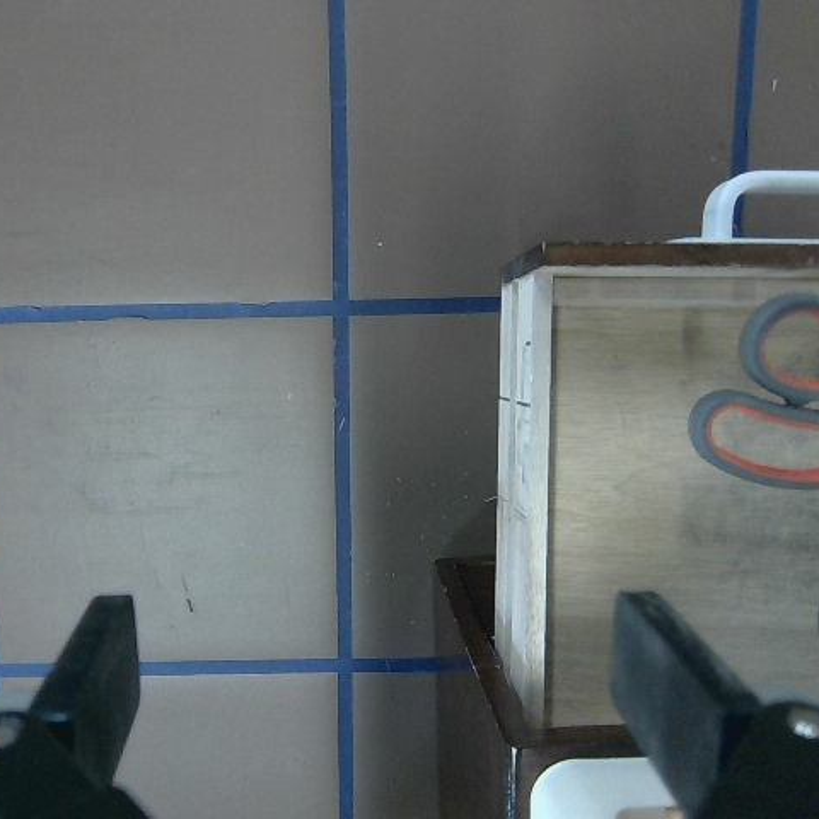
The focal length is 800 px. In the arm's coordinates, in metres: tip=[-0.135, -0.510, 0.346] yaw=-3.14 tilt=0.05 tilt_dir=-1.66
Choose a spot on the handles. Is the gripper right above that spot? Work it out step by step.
Handles: pixel (784, 401)
Going straight down, the gripper lands at: (346, 387)
Gap right in the picture ≈ 0.203 m
Gap up in the picture ≈ 0.006 m
Picture right, in the arm's axes = (cos(yaw), sin(yaw)) = (cos(-3.14), sin(-3.14)) = (-1.000, -0.002)
Picture up, in the arm's axes = (-sin(yaw), cos(yaw)) = (0.002, -1.000)
Move = gap right × picture right + gap up × picture up = 0.203 × (-1.000, -0.002) + 0.006 × (0.002, -1.000) = (-0.203, -0.006) m
New position = tip + move = (-0.135, -0.510) + (-0.203, -0.006) = (-0.338, -0.516) m
Length of the move = √((-0.203)² + (-0.006)²) = 0.203 m
Lined up (within 0.02 m)? 0.203 ≥ 0.02, so no
